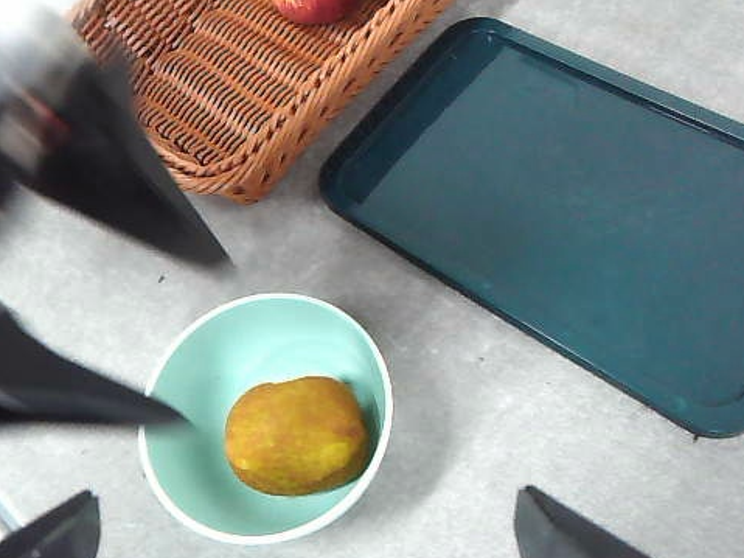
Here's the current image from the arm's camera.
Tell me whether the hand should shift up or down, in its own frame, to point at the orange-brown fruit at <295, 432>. Down
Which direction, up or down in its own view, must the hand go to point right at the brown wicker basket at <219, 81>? Up
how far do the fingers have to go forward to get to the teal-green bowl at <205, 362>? Around 22.8 centimetres
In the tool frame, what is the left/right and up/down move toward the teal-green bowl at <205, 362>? Left 5.3 centimetres; down 6.8 centimetres
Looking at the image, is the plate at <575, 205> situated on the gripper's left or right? Right
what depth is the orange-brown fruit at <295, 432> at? Around 32.0 centimetres
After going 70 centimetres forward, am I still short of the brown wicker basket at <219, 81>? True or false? False
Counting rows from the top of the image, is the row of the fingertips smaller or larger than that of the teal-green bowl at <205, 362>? Larger
